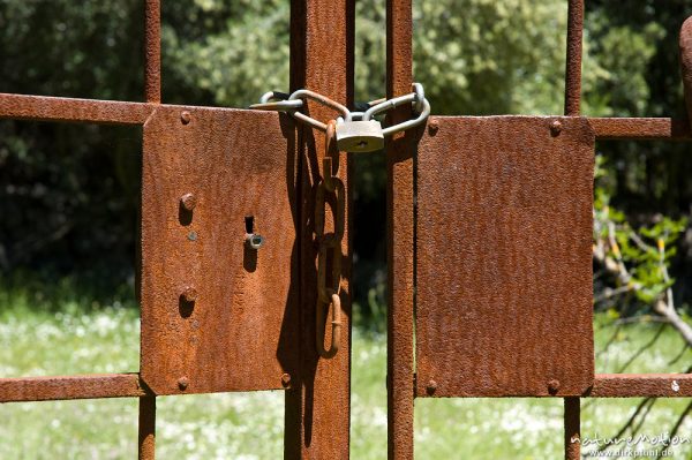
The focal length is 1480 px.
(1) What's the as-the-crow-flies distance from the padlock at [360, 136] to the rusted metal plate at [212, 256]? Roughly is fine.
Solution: 0.2 m
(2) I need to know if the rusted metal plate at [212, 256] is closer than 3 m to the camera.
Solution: yes
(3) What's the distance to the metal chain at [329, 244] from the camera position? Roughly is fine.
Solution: 1.4 m
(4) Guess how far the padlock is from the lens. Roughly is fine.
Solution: 1.3 m
